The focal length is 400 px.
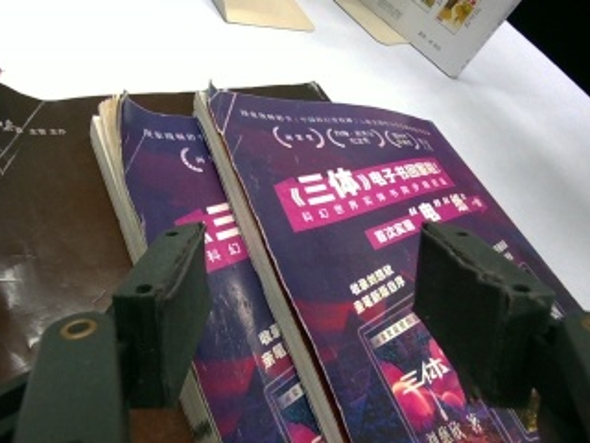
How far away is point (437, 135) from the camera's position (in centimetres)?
28.6

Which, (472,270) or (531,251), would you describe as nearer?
(472,270)

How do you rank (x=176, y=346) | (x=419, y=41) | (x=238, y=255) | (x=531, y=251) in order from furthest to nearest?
1. (x=419, y=41)
2. (x=531, y=251)
3. (x=238, y=255)
4. (x=176, y=346)

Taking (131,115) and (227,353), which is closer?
(227,353)

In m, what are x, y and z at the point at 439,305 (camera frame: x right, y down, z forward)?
(0.032, 0.019, 0.090)

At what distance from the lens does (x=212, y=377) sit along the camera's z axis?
12.3 centimetres

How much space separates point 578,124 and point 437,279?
48.5cm

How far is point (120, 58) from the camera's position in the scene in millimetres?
216

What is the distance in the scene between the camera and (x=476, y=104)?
1.235 feet

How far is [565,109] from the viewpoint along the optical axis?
473mm

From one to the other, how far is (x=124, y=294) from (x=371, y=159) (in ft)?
0.566

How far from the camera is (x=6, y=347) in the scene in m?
0.112

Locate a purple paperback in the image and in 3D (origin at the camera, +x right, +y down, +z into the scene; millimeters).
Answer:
(367,229), at (33, 4, 183)

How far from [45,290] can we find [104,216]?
3.6cm

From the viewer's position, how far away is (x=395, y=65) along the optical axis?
1.164 feet

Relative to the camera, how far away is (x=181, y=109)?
20.1 centimetres

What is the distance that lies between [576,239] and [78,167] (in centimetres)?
32.9

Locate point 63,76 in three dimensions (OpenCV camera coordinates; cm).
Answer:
(-11.4, -7.1, 19.1)
